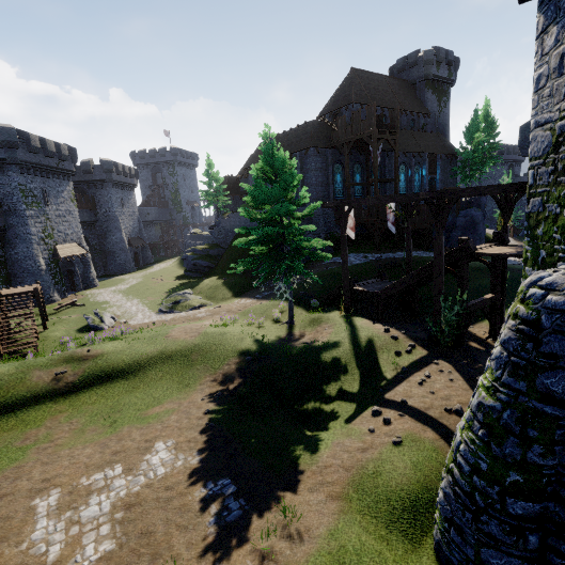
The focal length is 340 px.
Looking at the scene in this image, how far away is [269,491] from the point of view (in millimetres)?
8550

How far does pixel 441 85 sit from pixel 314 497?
192ft

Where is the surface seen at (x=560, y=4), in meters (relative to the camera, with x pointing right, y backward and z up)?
(7.12, -8.35, 7.11)

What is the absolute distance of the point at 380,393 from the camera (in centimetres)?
1218

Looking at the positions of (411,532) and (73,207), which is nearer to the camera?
(411,532)

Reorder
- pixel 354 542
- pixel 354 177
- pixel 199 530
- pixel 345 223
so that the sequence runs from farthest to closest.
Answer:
pixel 354 177 > pixel 345 223 > pixel 199 530 > pixel 354 542

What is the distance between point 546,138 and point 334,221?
28.3 m

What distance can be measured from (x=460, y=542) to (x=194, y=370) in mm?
13124

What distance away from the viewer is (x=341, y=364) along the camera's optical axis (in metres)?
14.6

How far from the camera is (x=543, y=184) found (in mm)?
9466

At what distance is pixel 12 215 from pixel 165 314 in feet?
64.9

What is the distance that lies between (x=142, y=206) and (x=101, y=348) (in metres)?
58.2

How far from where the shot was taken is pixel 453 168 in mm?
45781

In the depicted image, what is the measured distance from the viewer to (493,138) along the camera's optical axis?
4747 cm

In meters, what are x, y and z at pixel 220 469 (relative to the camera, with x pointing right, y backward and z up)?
(-1.73, -9.79, -5.29)

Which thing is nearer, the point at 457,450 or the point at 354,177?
the point at 457,450

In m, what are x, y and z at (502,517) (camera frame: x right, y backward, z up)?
(3.44, -5.13, -3.66)

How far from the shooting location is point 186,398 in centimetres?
1453

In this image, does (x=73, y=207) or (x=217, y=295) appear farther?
(x=73, y=207)

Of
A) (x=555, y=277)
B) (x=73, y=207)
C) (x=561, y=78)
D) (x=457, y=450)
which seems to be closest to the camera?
(x=555, y=277)

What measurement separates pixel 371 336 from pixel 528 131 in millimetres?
15957

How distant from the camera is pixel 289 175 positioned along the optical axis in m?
17.9

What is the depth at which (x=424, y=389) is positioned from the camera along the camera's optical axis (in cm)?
1178
